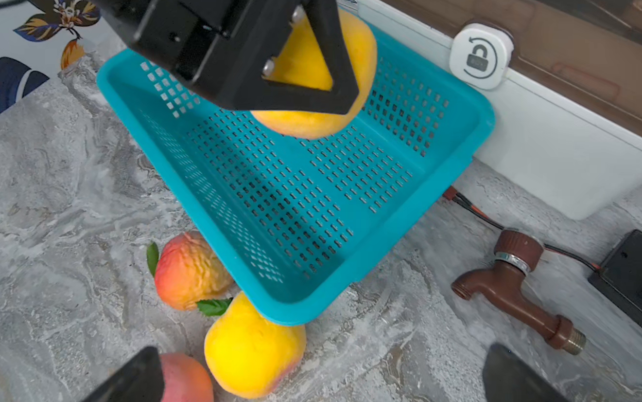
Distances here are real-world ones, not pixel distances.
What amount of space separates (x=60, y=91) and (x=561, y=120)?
65.3 centimetres

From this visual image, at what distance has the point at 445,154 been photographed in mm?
339

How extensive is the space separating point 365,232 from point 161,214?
24.1 centimetres

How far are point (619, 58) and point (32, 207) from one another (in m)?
0.607

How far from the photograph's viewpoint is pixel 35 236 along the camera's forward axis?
15.47 inches

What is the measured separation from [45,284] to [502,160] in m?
0.513

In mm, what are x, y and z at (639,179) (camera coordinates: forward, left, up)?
(258, -258, 16)

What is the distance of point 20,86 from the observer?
53.6 cm

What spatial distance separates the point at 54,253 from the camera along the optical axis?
0.381 m

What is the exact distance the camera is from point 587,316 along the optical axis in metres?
0.308

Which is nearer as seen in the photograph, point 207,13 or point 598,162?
point 207,13

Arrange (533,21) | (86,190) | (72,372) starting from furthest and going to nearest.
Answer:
1. (86,190)
2. (72,372)
3. (533,21)

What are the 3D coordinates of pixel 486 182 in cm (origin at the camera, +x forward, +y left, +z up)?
(37.5, -19.3, 2.1)

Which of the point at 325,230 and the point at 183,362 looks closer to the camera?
the point at 183,362

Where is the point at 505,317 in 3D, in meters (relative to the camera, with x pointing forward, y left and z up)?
(0.313, -0.175, -0.102)

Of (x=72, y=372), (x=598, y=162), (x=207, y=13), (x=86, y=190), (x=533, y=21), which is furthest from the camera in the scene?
(x=86, y=190)

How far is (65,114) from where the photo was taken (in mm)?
477

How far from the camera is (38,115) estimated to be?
0.481 m

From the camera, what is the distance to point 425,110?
1.118 feet

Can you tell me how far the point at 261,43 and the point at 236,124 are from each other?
1.079 ft

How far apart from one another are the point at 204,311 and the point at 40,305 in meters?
0.209

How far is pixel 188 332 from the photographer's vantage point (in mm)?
332

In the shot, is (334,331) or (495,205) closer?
(334,331)
